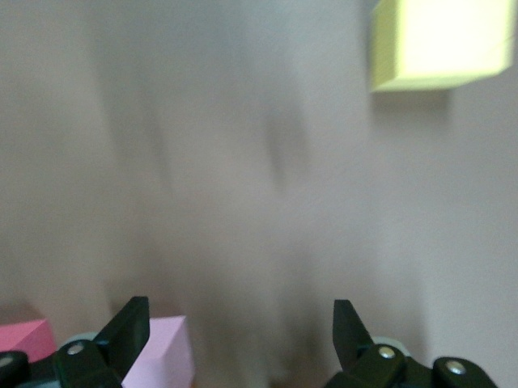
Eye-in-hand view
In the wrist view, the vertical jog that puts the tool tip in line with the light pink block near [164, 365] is 8 centimetres down.
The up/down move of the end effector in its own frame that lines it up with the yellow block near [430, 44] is 15 centimetres up.
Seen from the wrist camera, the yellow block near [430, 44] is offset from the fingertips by 11 centimetres right.
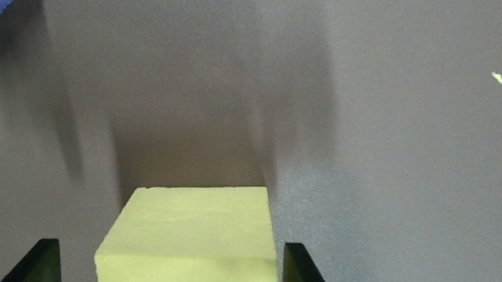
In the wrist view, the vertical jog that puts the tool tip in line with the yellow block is 2 centimetres up.
